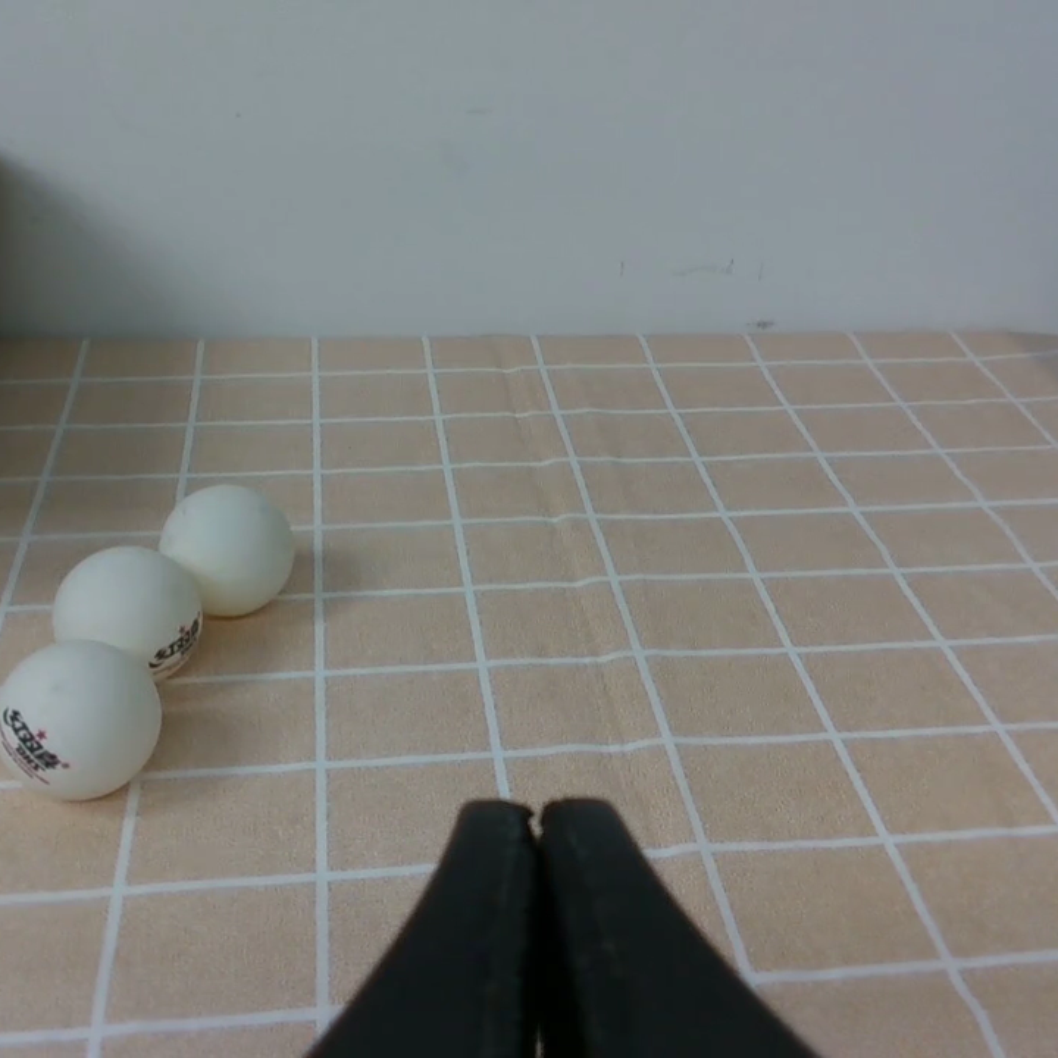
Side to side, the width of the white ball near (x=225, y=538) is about 1.3 in.
